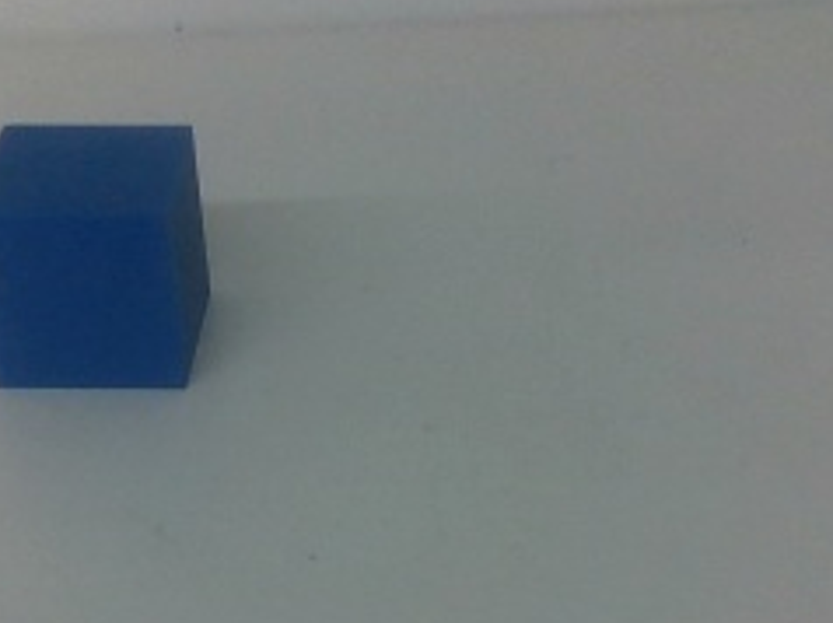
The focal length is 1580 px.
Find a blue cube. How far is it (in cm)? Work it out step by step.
Position in the image: (85, 257)
Endpoints: (84, 127), (84, 386)
Apparent size = 386 - 127 = 259 px
Actual size: about 6.5 cm
Distance from the camera = focal length * actual size / apparent size = 1580 * 6.5 / 259 = 39.7 cm
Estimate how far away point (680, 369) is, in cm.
40.0
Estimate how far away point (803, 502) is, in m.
0.355
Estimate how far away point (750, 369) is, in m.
0.399
